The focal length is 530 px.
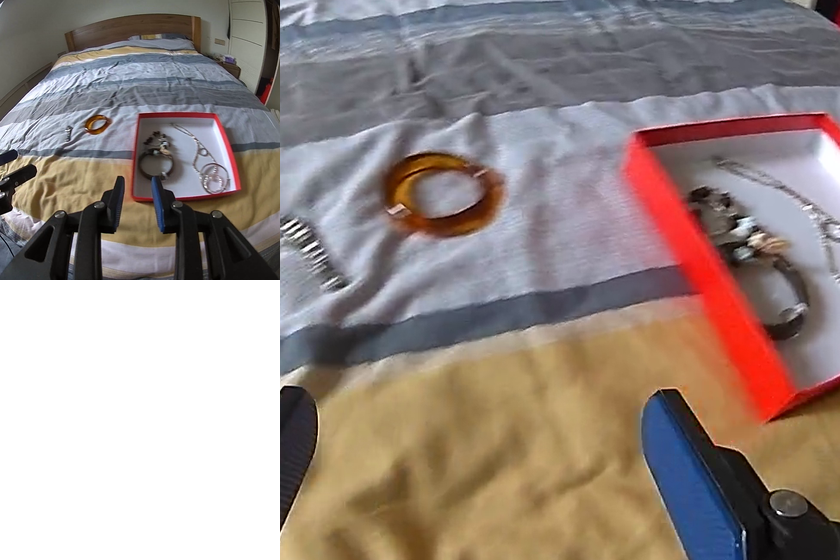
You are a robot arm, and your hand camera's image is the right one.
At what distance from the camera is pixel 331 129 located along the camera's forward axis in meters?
0.38

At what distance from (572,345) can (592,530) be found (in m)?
0.10

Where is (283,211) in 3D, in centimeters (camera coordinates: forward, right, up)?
(31.8, -18.3, 4.5)

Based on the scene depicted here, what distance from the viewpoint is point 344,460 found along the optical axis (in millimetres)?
220

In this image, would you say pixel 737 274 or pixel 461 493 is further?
pixel 737 274

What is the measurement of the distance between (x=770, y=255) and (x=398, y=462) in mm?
263

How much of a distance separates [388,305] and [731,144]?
0.28 meters

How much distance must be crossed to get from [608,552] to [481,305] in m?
0.15

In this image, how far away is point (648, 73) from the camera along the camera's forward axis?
49.5 centimetres

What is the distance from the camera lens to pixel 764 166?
1.341ft

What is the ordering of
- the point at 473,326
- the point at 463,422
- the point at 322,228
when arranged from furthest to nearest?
1. the point at 322,228
2. the point at 473,326
3. the point at 463,422

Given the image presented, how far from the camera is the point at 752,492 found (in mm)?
82

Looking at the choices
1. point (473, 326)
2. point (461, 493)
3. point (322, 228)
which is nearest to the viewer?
point (461, 493)

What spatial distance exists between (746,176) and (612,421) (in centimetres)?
23.7

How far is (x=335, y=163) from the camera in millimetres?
354

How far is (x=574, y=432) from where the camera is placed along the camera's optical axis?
0.26 m

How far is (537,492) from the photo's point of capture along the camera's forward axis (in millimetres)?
232

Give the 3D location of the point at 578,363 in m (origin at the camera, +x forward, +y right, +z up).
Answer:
(0.281, 0.010, -0.044)

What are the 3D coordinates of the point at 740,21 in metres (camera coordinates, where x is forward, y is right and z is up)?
(0.658, 0.266, 0.356)

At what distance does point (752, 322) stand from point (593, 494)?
0.12 m

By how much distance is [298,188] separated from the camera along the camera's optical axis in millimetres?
332

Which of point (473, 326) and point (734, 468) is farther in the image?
point (473, 326)

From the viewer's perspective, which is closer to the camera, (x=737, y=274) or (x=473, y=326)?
(x=473, y=326)
